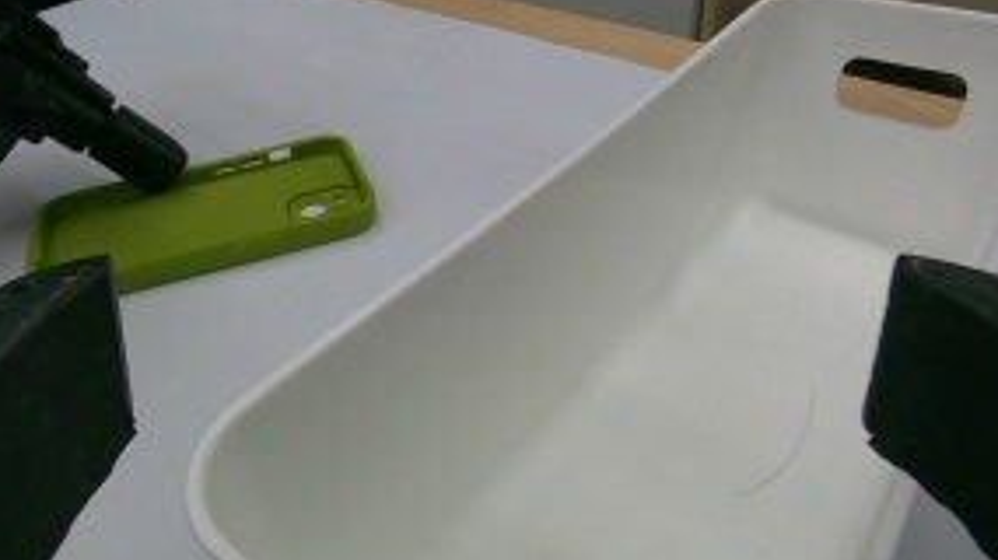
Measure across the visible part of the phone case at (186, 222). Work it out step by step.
True size ~ 15.3 cm
Endpoints: (31, 258), (365, 181)
Size in the image = sqrt((365 - 31)**2 + (258 - 181)**2) = 343 px
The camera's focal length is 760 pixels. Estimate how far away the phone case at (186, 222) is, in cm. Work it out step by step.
Depth = focal length * true size / size in the image = 760 * 15.3 / 343 = 33.9 cm
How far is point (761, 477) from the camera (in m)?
0.219
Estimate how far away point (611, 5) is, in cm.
160.7
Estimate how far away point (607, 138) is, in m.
0.206
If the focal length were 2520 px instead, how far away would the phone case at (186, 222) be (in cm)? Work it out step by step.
Depth = focal length * true size / size in the image = 2520 * 15.3 / 343 = 112.4 cm
